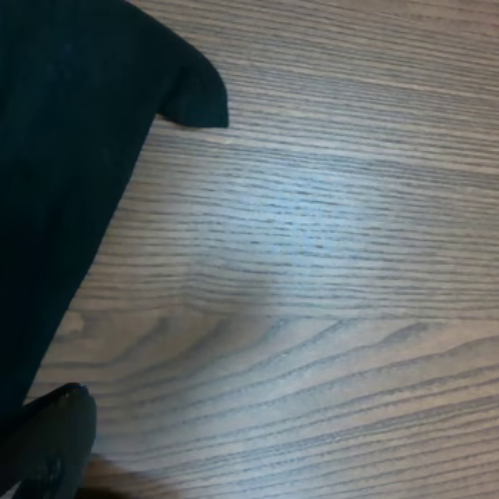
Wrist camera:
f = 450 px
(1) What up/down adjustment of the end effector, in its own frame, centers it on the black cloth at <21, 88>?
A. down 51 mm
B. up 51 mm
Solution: B
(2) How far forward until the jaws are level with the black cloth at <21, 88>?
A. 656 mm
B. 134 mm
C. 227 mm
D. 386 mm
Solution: B
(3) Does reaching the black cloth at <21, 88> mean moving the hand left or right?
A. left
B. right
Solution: A
